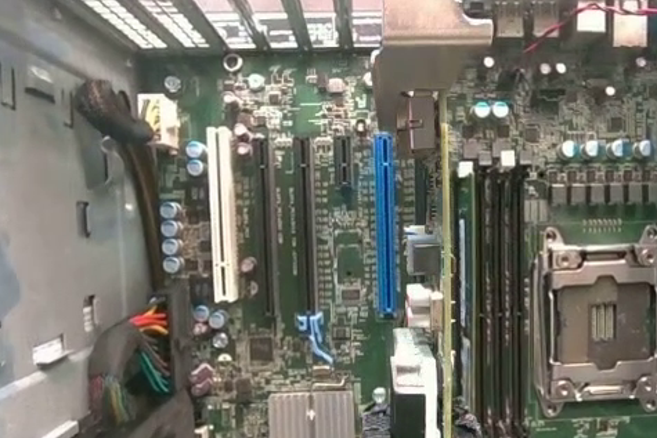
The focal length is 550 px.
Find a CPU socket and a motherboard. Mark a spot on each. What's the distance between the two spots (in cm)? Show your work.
CPU socket: at (600, 297), depth: about 29.1 cm
Motherboard: at (603, 160), depth: about 28.7 cm
Gap in the image plane: about 7.3 cm
Depth gap = 29.1 - 28.7 = 0.4 cm
Distance = sqrt(gap in the image plane^2 + depth gap^2) = sqrt(7.3^2 + 0.4^2) = 7.3 cm
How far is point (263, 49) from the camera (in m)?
0.271
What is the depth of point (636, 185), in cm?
28.4
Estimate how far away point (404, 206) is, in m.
0.284
